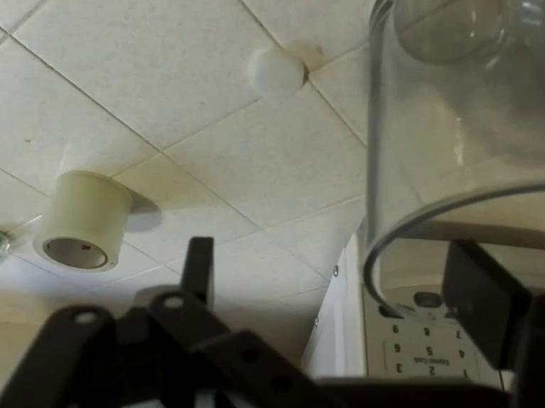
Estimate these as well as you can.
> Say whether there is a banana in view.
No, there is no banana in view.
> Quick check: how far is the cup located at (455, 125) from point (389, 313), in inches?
7.5 inches
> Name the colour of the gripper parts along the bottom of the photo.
The gripper parts are black.
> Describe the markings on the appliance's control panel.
The control panel has a keypad marked with numbers, which appear upside down.
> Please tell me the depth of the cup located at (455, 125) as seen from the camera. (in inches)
6.3 inches
